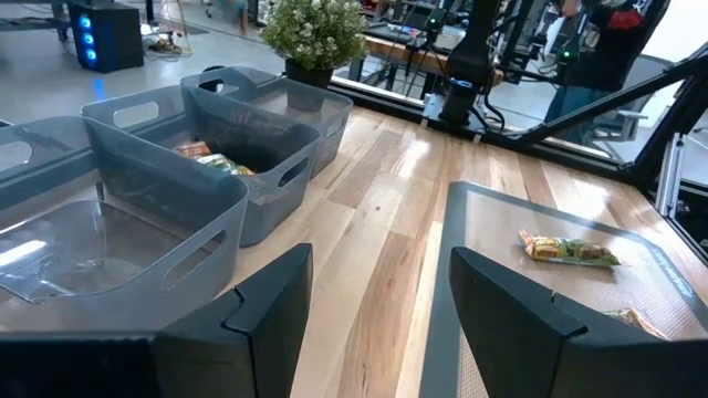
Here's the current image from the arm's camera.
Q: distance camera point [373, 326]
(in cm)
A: Close to 28.0 centimeters.
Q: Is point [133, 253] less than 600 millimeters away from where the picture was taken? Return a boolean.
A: True
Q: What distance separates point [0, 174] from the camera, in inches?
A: Around 11.3 inches.
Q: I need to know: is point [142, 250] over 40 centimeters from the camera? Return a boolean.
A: False
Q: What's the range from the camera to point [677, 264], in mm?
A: Maybe 448 millimeters.
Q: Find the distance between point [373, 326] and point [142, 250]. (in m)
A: About 0.207 meters apart.
